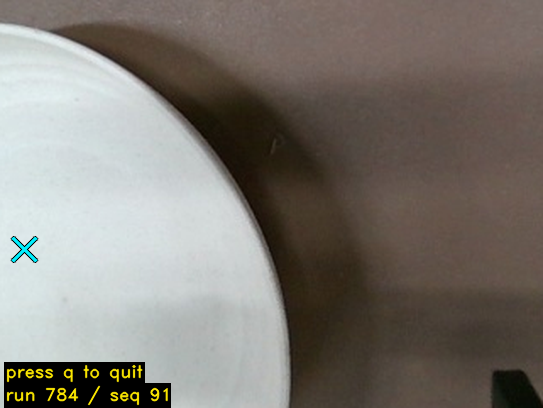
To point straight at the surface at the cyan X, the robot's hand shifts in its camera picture up.
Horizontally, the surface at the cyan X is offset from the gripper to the left.
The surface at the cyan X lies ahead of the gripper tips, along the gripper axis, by 8 centimetres.
